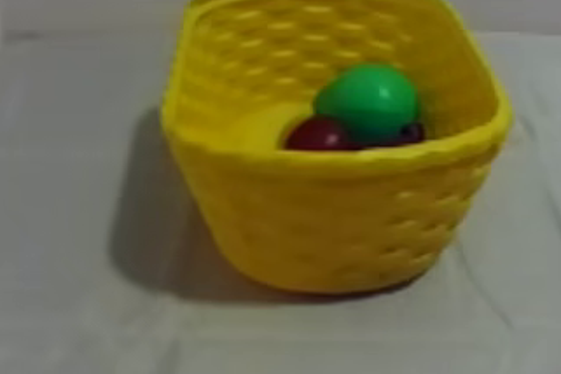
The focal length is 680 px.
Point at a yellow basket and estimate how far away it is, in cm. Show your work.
Position in the image: (334, 222)
Endpoints: (164, 113), (491, 157)
Apparent size = √((491 − 164)² + (157 − 113)²) = 330 px
Real size ≈ 16.3 cm
Depth = focal length × real size ÷ apparent size = 680 × 16.3 ÷ 330 = 33.6 cm
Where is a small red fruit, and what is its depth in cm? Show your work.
Position in the image: (317, 128)
Endpoints: (290, 133), (346, 133)
Apparent size = 346 − 290 = 56 px
Real size ≈ 3.5 cm
Depth = focal length × real size ÷ apparent size = 680 × 3.5 ÷ 56 = 42.5 cm
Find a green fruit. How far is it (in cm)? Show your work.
Position in the image: (366, 98)
Endpoints: (341, 75), (397, 131)
Apparent size = √((397 − 341)² + (131 − 75)²) = 79 px
Real size ≈ 5.4 cm
Depth = focal length × real size ÷ apparent size = 680 × 5.4 ÷ 79 = 46.5 cm
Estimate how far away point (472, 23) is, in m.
0.637
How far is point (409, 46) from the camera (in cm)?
46.7
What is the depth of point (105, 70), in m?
0.589
